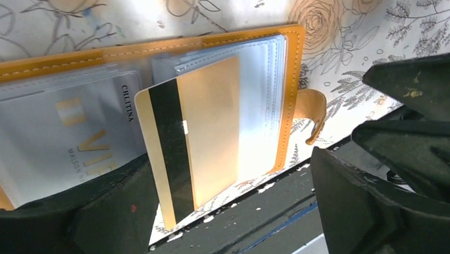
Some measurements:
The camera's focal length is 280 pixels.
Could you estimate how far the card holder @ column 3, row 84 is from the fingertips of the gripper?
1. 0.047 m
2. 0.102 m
2.
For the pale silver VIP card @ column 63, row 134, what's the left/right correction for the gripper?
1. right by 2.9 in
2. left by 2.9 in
2.
